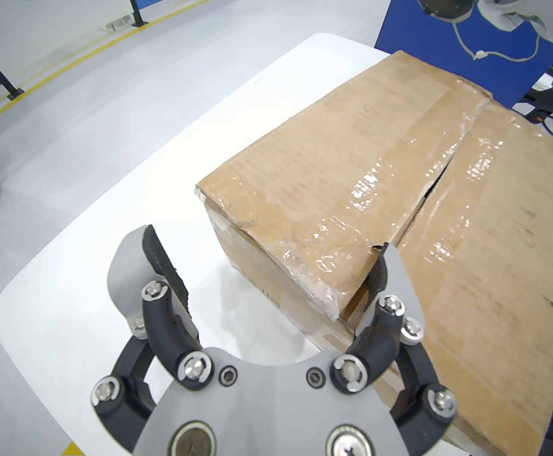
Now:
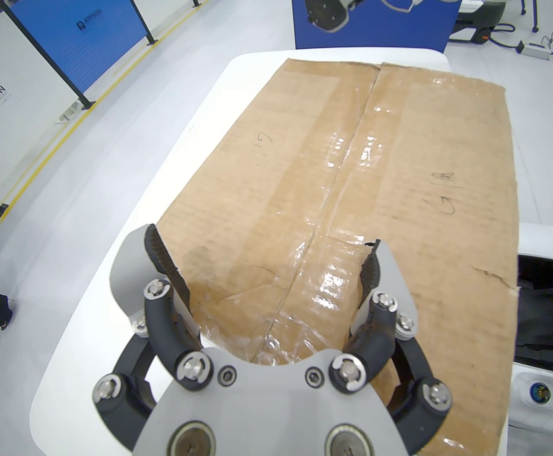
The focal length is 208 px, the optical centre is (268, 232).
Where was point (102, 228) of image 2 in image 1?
[113, 150]
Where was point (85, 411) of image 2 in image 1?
[65, 316]
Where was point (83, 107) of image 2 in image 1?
[134, 23]
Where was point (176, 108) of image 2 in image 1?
[228, 61]
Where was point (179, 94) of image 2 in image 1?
[235, 48]
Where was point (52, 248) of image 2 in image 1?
[55, 151]
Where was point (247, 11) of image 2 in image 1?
out of view
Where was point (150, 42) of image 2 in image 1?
out of view
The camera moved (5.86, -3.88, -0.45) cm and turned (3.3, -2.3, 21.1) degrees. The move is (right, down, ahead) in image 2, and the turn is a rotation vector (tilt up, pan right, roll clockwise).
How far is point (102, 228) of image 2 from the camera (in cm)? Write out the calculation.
Match in image 1: (113, 150)
Lens distortion: too large to triangulate
Depth ~ 132.6 cm
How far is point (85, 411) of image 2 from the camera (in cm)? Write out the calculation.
Match in image 1: (65, 316)
Lens distortion: too large to triangulate
Depth ~ 25.1 cm
